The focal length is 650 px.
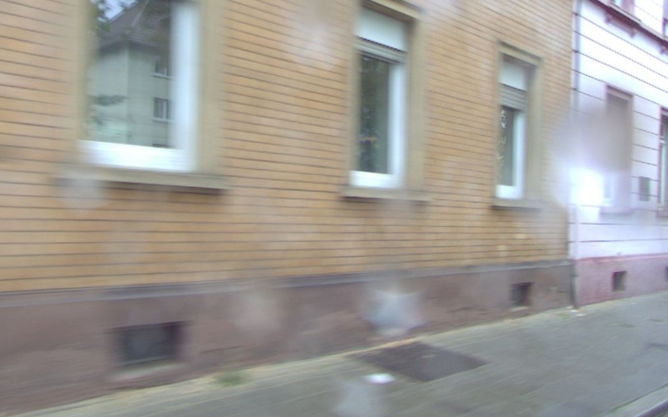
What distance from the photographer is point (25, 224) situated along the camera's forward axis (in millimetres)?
3983

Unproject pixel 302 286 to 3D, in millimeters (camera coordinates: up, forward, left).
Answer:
(-670, 5844, 289)

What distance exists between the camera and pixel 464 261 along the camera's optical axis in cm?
806

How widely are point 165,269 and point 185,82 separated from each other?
4.92ft

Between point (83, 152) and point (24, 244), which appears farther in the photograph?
point (83, 152)

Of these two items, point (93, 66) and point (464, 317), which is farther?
point (464, 317)

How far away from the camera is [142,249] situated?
4668 mm

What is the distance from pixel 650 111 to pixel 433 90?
7057 millimetres

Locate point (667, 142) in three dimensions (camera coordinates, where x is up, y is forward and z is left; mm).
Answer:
(1292, 14475, -6753)

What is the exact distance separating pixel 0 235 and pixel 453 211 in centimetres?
532

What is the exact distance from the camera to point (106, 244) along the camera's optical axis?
445 cm

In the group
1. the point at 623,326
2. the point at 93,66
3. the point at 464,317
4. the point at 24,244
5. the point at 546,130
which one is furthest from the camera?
the point at 546,130

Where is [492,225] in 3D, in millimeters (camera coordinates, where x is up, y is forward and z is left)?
(-216, 8596, -1978)

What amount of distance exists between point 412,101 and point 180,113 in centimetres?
300

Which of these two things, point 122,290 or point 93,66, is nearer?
point 122,290

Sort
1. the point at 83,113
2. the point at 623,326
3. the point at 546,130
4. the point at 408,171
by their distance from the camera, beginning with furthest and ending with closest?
the point at 546,130 > the point at 623,326 > the point at 408,171 > the point at 83,113

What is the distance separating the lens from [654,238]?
1324cm

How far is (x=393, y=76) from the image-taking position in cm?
735

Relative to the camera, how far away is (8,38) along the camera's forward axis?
3.89 metres

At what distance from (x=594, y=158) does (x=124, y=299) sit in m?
8.69

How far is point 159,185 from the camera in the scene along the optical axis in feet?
15.7

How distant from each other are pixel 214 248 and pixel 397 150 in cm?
290

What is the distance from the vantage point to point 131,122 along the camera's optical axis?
5.24 m
